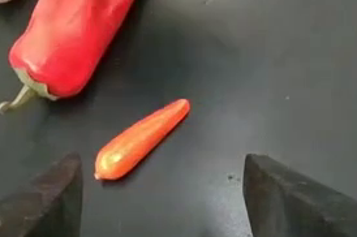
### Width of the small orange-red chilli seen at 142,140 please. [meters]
About 0.015 m across.

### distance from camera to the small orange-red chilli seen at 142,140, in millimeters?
Roughly 197 mm.

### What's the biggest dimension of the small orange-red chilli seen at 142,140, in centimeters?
About 5.7 cm.

